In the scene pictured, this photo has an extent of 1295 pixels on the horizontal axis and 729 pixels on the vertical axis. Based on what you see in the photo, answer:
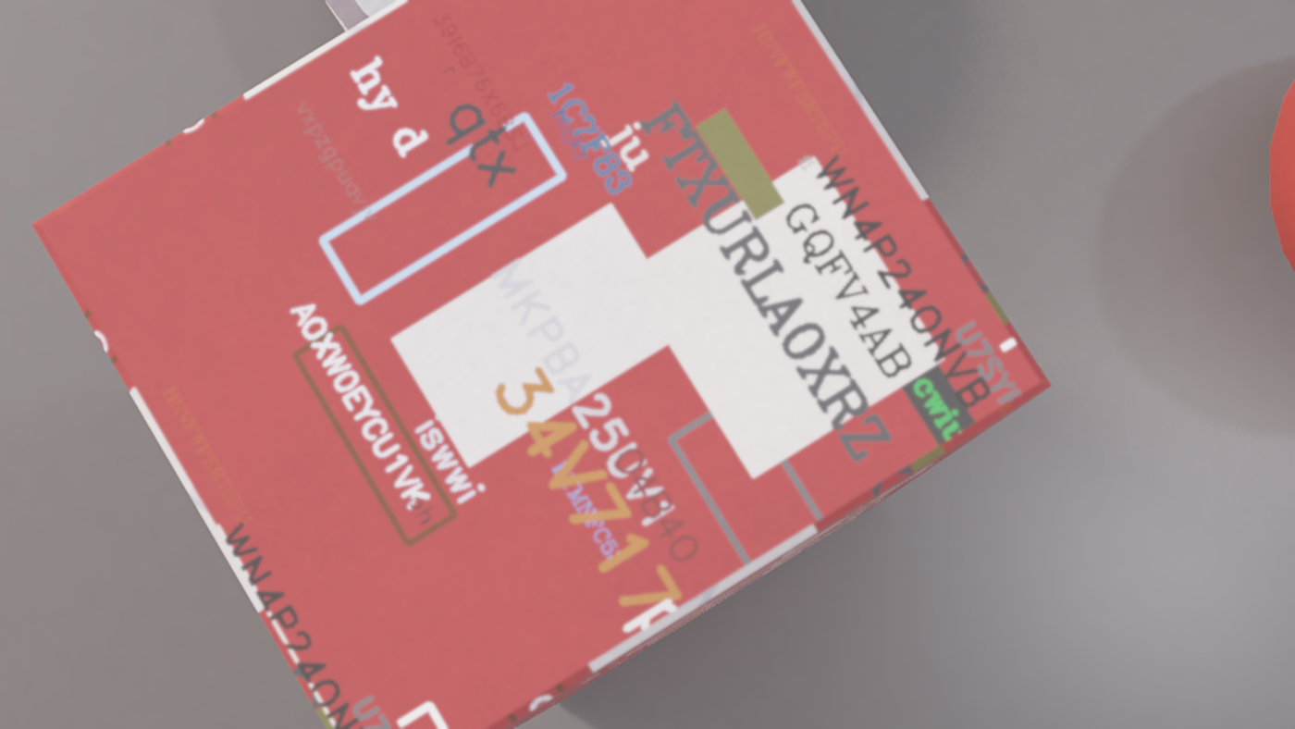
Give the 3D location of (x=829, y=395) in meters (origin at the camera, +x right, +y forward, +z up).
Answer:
(0.016, 0.178, -0.003)

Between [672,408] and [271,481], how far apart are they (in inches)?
1.45

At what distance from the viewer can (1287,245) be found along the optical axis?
33.7cm

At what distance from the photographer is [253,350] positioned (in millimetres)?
180

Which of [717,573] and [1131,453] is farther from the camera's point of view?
[1131,453]

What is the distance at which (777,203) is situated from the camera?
180 mm

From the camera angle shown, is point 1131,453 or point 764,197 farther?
point 1131,453

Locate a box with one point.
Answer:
(533, 336)

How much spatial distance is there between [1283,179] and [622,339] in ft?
0.62

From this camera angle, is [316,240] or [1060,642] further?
[1060,642]

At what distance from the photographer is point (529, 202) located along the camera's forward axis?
181 millimetres

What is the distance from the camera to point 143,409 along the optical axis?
0.592 feet

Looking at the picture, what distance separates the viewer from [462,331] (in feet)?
0.59

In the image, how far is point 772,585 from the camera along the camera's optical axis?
36.2 cm

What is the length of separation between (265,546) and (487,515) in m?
0.02

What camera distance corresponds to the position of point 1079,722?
357 mm

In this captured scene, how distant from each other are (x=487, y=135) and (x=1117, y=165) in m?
0.21

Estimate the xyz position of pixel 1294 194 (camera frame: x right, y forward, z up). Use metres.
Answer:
(0.107, 0.329, 0.028)
